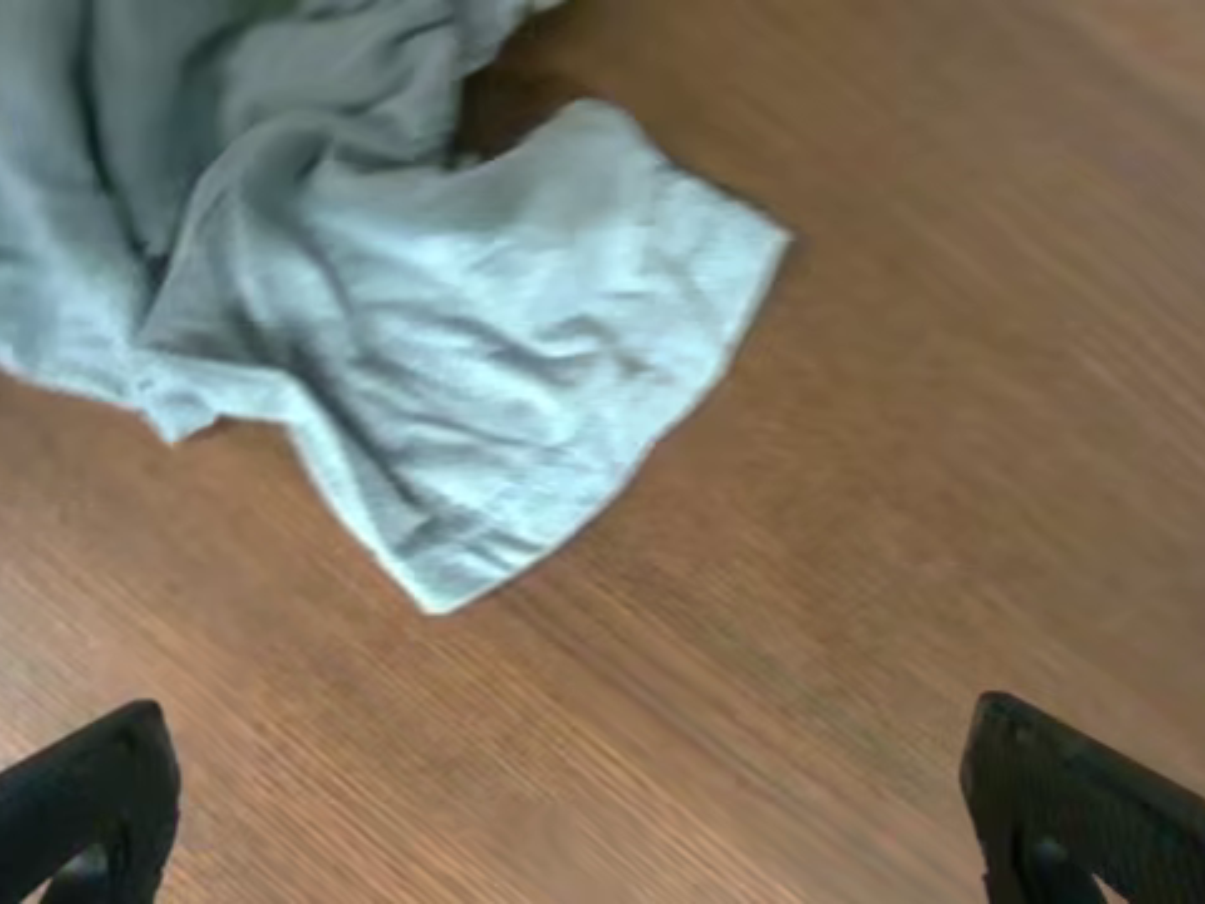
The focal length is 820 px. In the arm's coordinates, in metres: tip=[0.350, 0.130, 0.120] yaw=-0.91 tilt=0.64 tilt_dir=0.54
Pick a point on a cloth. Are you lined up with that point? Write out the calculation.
Cloth: pixel (119, 199)
Where the gripper would land if lowered straight down: (530, 661)
Gap right in the image: about -0.113 m
Gap up in the image: about 0.121 m
Image right, in the arm's axes = (cos(yaw), sin(yaw)) = (cos(-0.91), sin(-0.91)) = (0.614, -0.790)
Image up, in the arm's axes = (-sin(yaw), cos(yaw)) = (0.790, 0.614)
Move = gap right * image right + gap up * image up = -0.113 * (0.614, -0.790) + 0.121 * (0.790, 0.614) = (0.026, 0.164) m
Goal = tip + move = (0.350, 0.130) + (0.026, 0.164) = (0.376, 0.294) m
Length of the move = sqrt(0.026^2 + 0.164^2) = 0.166 m
Lined up (within 0.02 m)? 0.166 >= 0.02, so no
